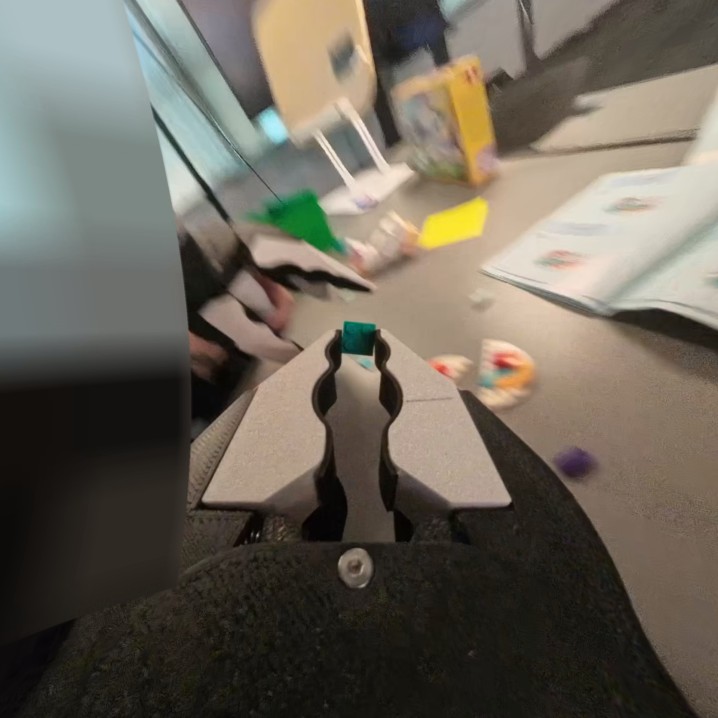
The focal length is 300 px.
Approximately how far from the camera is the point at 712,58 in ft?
5.319

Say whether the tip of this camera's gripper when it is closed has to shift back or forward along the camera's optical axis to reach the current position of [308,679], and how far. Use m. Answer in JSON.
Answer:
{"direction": "back", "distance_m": 0.114}

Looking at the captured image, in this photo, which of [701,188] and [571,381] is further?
[701,188]

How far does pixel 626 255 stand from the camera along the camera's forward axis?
0.236 meters

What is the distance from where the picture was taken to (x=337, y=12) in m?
0.490

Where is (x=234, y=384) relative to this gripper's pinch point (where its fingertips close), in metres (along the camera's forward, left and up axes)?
(0.245, 0.164, -0.047)

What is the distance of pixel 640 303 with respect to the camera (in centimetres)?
19.3

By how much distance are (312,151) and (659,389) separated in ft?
10.804

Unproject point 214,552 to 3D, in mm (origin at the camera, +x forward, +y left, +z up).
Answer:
(56, 27, -36)

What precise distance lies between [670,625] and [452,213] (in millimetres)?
450

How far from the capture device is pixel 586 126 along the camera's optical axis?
0.420 m

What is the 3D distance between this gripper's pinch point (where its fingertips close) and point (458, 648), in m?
0.124

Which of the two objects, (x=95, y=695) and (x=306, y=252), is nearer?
(x=95, y=695)

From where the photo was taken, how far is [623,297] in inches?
8.49

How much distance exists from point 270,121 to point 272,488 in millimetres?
3298

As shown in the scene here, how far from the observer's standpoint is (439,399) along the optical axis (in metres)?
0.092

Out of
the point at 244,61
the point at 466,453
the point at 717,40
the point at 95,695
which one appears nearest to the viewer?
the point at 95,695

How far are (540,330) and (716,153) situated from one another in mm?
232

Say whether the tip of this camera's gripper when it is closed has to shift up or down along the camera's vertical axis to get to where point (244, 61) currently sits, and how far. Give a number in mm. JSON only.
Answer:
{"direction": "up", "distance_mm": 1196}

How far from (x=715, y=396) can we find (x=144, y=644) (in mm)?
249

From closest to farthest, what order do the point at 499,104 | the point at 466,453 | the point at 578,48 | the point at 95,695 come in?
the point at 95,695 < the point at 466,453 < the point at 499,104 < the point at 578,48

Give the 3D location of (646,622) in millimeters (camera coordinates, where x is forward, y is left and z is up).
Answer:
(123, -117, -107)

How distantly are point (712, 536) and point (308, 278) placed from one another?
252 mm

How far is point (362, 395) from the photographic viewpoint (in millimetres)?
281

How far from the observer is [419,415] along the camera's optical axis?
86 millimetres

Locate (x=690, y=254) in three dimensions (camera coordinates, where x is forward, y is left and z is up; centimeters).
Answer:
(20.4, -22.5, 7.1)
